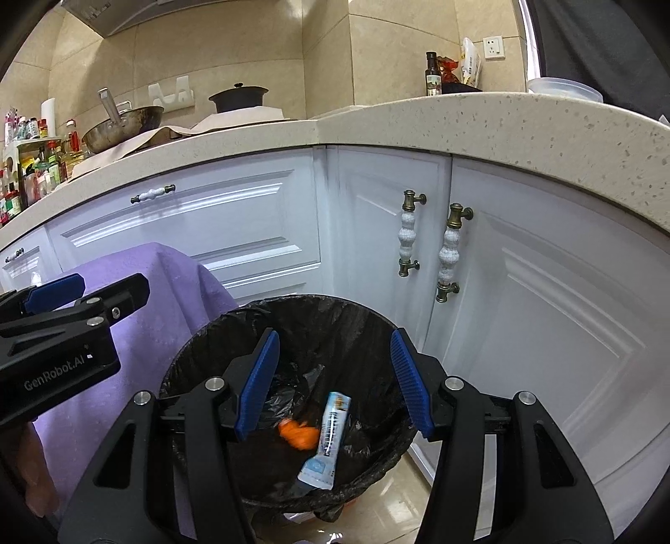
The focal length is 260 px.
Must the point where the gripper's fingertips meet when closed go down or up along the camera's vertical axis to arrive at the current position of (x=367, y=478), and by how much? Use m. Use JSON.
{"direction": "down", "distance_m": 0.109}

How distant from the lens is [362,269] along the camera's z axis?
559 mm

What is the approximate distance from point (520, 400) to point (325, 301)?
293 mm

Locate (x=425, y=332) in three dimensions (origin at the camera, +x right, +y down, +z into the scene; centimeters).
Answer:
(13.6, 9.6, 36.9)

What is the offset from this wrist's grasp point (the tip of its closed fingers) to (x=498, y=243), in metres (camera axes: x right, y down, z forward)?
(0.158, -0.063, 0.089)

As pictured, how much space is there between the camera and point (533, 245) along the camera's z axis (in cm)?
17.7

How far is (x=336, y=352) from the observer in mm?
332

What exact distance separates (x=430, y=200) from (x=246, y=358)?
27.7 centimetres

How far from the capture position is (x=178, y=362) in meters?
0.25

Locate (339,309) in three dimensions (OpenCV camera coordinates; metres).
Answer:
(0.004, 0.052, 0.335)

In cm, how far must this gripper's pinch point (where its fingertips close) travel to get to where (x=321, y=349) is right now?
22.9

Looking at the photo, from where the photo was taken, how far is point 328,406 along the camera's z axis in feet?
1.01

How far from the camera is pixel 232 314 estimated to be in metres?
0.32

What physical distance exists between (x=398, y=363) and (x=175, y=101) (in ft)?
3.83

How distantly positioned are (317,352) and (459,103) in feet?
1.13

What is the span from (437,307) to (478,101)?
0.852ft

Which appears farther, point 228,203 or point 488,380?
point 228,203

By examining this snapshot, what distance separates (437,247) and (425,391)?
0.26m

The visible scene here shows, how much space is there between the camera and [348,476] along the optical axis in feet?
0.77

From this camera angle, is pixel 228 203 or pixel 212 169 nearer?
pixel 212 169

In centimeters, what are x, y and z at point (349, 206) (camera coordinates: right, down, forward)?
(2.8, -13.7, 54.5)

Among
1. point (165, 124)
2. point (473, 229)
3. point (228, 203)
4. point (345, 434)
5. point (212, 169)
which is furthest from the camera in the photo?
point (165, 124)

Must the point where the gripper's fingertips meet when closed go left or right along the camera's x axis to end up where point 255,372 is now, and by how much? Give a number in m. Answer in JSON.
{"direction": "left", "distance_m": 0.030}

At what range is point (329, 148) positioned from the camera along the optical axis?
56.6cm

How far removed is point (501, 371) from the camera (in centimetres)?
23.0

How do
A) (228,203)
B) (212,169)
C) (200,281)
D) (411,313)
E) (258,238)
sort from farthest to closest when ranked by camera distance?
1. (258,238)
2. (228,203)
3. (212,169)
4. (200,281)
5. (411,313)
